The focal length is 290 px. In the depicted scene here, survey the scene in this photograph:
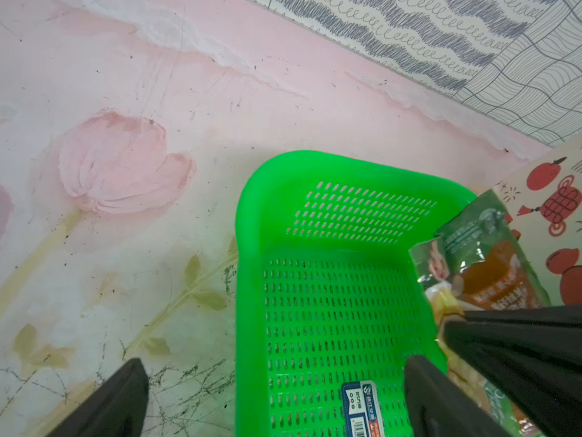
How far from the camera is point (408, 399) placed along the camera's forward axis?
0.324ft

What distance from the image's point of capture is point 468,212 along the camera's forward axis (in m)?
0.213

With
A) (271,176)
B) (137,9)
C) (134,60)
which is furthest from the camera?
(137,9)

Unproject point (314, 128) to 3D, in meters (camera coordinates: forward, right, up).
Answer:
(0.379, 0.030, 0.112)

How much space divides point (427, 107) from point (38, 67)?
556 mm

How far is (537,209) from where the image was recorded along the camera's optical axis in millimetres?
333

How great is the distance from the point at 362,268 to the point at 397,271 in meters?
0.046

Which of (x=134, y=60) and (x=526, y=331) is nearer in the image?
(x=526, y=331)

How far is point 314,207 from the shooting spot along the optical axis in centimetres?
25.0

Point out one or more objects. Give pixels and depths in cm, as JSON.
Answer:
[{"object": "small dark tag", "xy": [363, 422], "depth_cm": 24.1}]

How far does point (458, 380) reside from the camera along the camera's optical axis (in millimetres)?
194

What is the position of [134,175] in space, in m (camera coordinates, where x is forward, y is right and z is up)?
(0.253, -0.144, 0.037)

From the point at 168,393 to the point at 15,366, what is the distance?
96 mm

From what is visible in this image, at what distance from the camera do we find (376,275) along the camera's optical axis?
30.7 centimetres

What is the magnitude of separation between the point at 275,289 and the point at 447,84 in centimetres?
56.1

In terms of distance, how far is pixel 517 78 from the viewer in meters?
0.574

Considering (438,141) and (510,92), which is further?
(510,92)

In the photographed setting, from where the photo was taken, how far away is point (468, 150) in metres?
0.517
